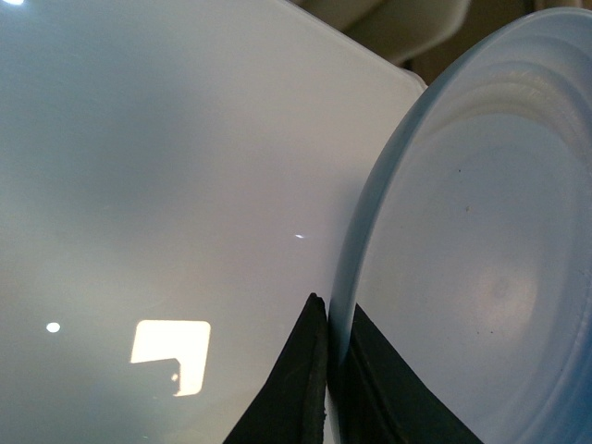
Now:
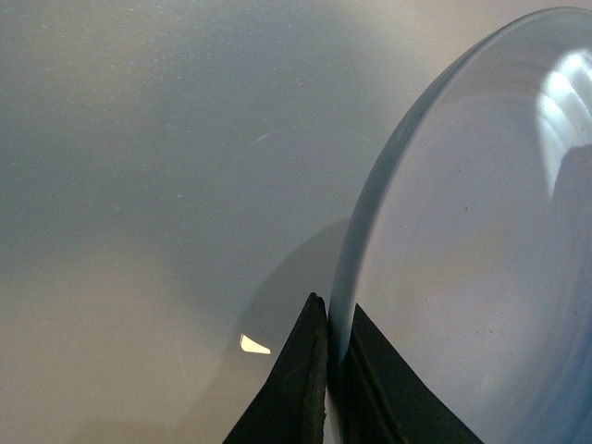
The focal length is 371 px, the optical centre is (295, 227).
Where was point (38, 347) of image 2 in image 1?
out of view
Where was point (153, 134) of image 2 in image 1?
out of view
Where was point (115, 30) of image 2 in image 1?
out of view
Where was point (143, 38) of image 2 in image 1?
out of view
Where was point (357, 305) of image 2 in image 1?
on the gripper
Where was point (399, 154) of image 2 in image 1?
moved
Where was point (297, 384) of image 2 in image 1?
on the gripper
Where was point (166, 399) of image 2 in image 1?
out of view
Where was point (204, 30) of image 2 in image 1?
out of view
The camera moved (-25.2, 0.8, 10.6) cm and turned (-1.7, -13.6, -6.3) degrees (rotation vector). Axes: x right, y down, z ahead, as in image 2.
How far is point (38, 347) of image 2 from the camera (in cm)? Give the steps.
Same point in image 1: out of view, so can't triangulate
Depth ≈ 15.0 cm
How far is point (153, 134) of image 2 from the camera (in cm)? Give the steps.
Same point in image 1: out of view, so can't triangulate
Depth ≈ 16.5 cm
